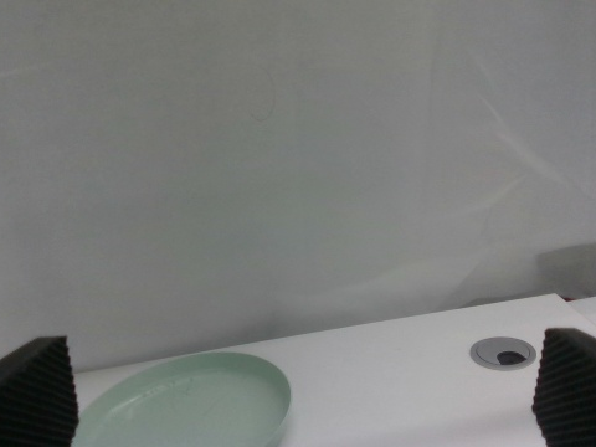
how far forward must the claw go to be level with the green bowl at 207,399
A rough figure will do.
The green bowl at 207,399: 0.32 meters.
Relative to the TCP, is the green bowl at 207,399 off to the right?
No.
